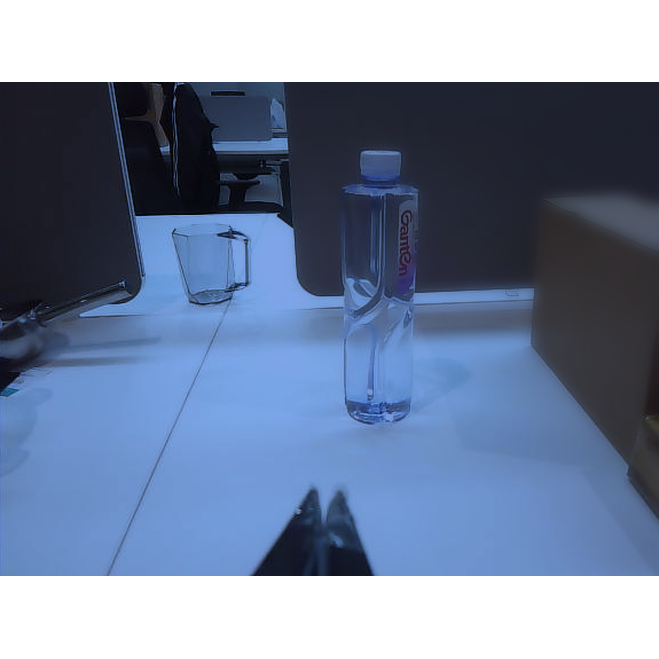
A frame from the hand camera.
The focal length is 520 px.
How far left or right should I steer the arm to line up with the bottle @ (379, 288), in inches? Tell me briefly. Maybe 0.4 in right.
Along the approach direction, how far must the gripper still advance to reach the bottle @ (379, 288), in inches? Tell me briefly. 12.2 in from the fingertips.
